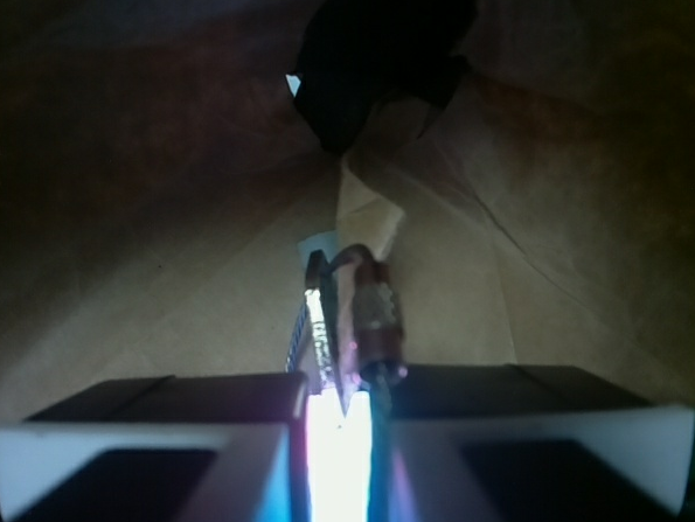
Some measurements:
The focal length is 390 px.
How much distance separates the camera from the point at (36,159)? 6.0 cm
Which is farther away in this picture, the point at (690,21) or the point at (226,305)? The point at (226,305)
How far away from the viewer does the point at (36,289) sit? 6.6 cm
how far away is the point at (529,215) from the camera in this shot 8.4 cm
How much distance separates the camera from the point at (463,355)? 7.6 cm
